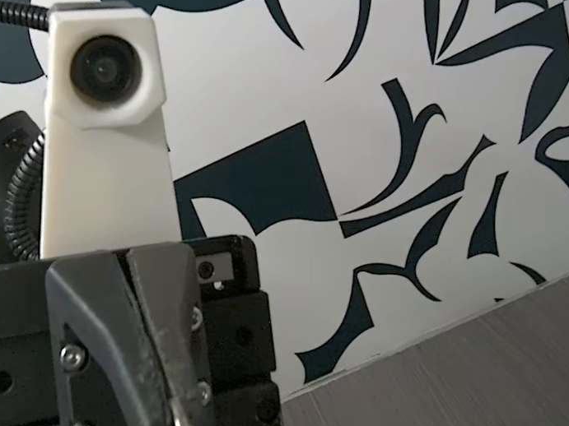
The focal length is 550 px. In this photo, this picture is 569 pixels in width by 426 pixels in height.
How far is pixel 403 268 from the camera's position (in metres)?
0.785

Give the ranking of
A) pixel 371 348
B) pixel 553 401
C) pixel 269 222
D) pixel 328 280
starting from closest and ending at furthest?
pixel 553 401 < pixel 269 222 < pixel 328 280 < pixel 371 348

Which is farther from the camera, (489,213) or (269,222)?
(489,213)

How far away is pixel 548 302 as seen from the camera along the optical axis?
73.1 cm

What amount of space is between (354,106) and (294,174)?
10.6cm

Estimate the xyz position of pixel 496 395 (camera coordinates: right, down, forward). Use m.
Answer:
(0.212, 0.177, 0.637)

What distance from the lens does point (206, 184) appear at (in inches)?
26.72

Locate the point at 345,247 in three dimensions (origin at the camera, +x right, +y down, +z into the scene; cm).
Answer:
(7.1, 4.1, 75.5)

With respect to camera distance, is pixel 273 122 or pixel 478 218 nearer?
pixel 273 122

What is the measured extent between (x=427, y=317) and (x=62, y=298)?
2.380 feet

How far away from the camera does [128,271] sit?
0.528ft

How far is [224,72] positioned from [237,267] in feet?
1.543

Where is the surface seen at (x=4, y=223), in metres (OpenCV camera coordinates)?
(-0.121, 0.004, 0.222)

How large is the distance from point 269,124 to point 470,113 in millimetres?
253

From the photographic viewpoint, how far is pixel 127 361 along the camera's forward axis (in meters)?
0.120

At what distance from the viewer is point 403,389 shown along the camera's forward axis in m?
0.682

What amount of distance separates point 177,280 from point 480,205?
685mm

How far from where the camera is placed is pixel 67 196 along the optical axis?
177mm

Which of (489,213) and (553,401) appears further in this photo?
(489,213)

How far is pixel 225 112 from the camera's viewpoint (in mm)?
653

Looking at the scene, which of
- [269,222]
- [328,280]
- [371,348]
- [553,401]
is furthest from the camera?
[371,348]

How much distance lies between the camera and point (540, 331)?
2.276 feet

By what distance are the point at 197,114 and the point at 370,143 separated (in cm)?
22.0
